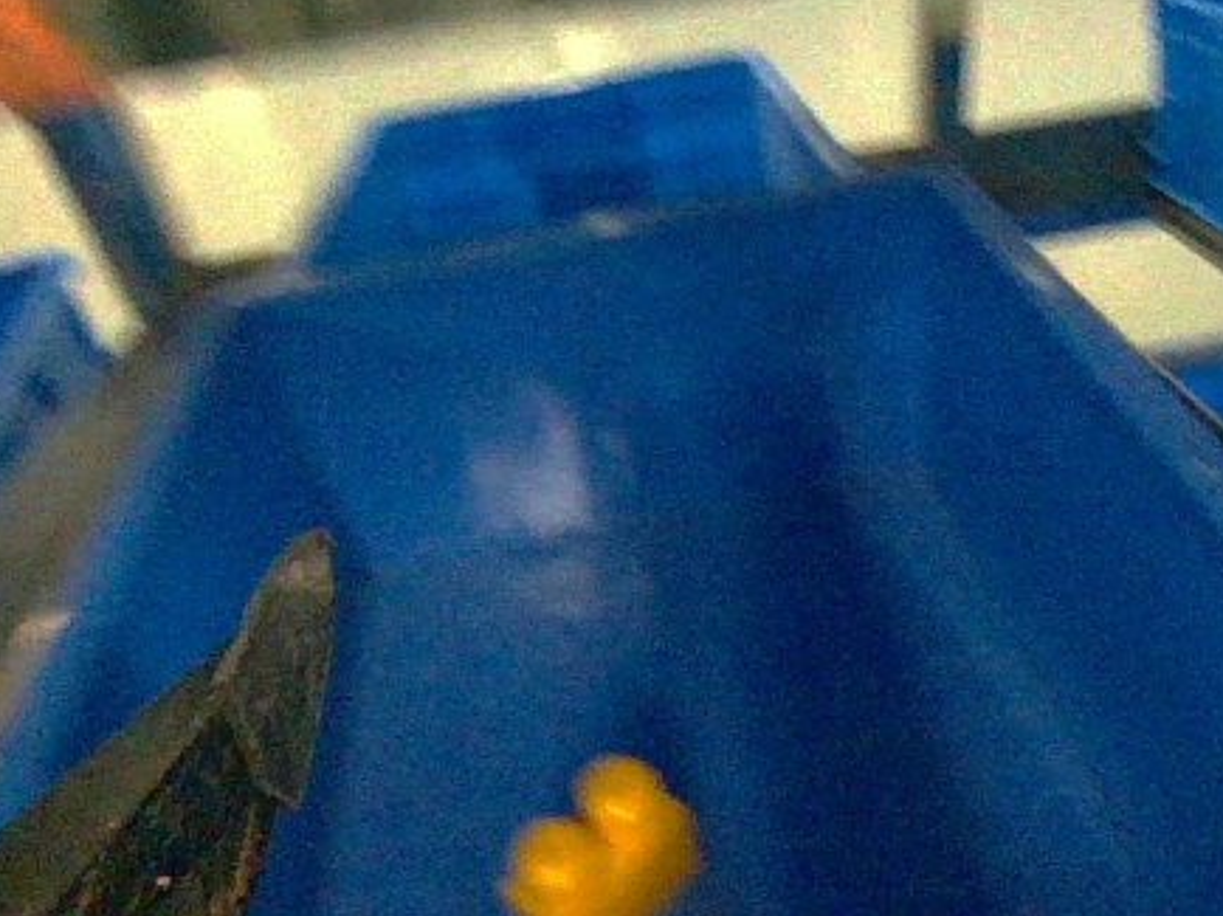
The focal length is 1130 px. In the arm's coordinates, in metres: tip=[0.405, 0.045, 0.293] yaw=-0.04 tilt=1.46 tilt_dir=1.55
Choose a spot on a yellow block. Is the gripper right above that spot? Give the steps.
Yellow block: at (598, 861)
Where the gripper would land: below the picture
Gap right in the picture: about -0.080 m
Gap up in the picture: about 0.141 m
Picture right, in the arm's axes = (cos(yaw), sin(yaw)) = (cos(-0.04), sin(-0.04)) = (0.999, -0.040)
Picture up, in the arm's axes = (-sin(yaw), cos(yaw)) = (0.040, 0.999)
Move = gap right * picture right + gap up * picture up = -0.080 * (0.999, -0.040) + 0.141 * (0.040, 0.999) = (-0.074, 0.144) m
Target = tip + move = (0.405, 0.045) + (-0.074, 0.144) = (0.331, 0.189) m
Length of the move = sqrt((-0.074)^2 + 0.144^2) = 0.162 m
Lined up (within 0.02 m)? 0.162 >= 0.02, so no
